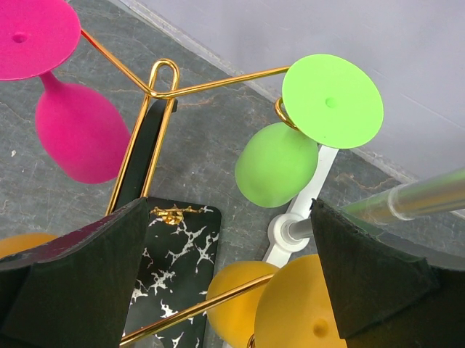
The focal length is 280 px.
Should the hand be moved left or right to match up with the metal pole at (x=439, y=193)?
right
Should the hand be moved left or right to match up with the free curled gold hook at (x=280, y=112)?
right
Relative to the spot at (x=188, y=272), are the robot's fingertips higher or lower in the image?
Higher
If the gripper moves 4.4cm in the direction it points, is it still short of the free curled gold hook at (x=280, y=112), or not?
Yep
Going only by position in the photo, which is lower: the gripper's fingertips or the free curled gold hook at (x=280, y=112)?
The gripper's fingertips
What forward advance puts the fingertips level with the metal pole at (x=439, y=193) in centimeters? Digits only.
0.9
